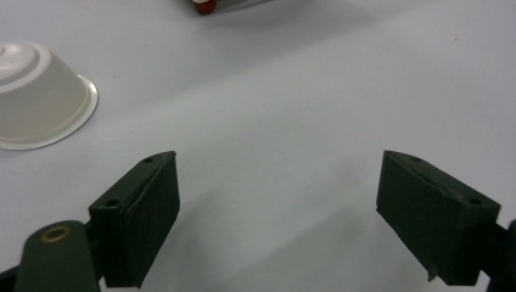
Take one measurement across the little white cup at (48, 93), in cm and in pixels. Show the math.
True span ≈ 4.3 cm
Endpoints: (48, 50), (48, 142)
Span in pixels = 142 - 50 = 92 px
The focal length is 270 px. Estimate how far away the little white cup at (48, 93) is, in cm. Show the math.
Distance = focal length * true span / span in pixels = 270 * 4.3 / 92 = 12.6 cm
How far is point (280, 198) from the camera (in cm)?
11.4
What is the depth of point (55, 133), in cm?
12.5
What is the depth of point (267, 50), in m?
0.173
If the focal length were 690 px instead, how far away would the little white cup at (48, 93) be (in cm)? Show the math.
Distance = focal length * true span / span in pixels = 690 * 4.3 / 92 = 32.2 cm
